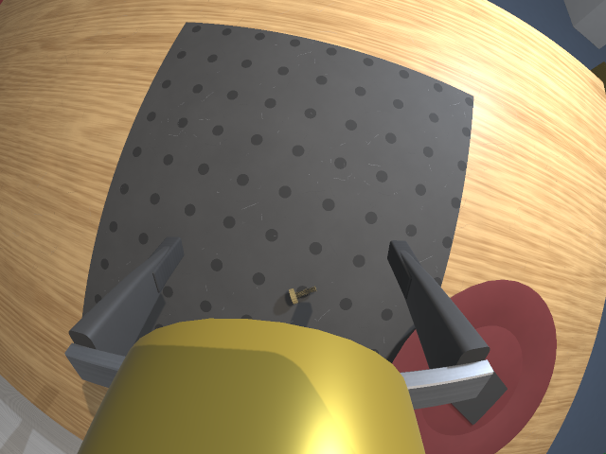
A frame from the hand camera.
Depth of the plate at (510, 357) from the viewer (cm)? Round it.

The depth is 26 centimeters.

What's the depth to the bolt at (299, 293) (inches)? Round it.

The depth is 10 inches.

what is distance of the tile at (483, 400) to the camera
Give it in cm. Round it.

The tile at (483, 400) sits about 26 centimeters away.

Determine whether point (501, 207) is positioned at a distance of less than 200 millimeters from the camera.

No

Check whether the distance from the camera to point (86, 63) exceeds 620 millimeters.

No

